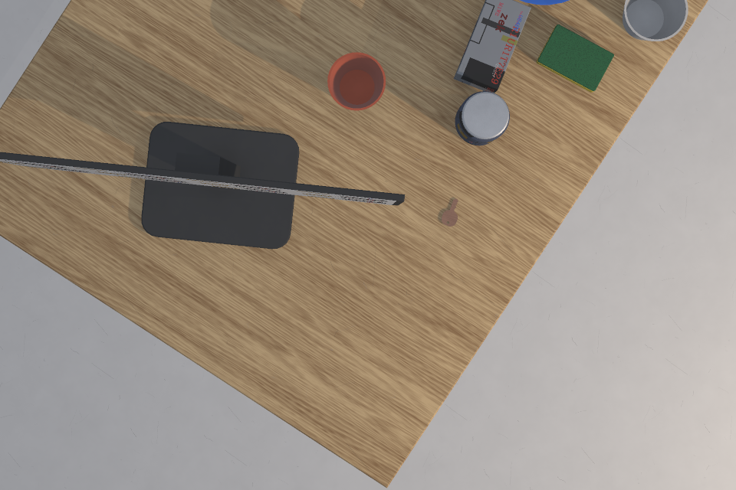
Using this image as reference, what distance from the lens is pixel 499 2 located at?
1.866 metres

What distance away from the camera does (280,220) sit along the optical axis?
1934 mm

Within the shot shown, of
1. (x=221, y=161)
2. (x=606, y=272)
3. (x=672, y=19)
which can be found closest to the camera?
(x=221, y=161)

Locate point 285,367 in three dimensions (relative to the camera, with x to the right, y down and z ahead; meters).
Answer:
(-0.121, 0.180, 1.947)

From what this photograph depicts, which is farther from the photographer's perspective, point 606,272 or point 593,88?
point 606,272

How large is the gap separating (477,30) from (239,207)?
42.9cm

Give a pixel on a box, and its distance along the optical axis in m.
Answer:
[492,44], 1.866 m

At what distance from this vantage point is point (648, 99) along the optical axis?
2.710 meters

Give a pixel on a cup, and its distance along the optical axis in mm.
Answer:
[356, 81], 1936 mm

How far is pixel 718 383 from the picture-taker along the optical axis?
2.718 metres

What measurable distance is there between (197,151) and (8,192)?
0.286 metres

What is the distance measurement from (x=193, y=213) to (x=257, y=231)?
97 millimetres

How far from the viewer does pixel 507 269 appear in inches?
76.56

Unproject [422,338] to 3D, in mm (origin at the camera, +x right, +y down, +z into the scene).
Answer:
(80, 137, 1946)

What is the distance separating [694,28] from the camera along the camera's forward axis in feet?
8.883

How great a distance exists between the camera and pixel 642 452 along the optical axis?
2720mm

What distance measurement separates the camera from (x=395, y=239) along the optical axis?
194.4cm

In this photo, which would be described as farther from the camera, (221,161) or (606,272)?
(606,272)

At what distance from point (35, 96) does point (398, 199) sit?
0.696 meters
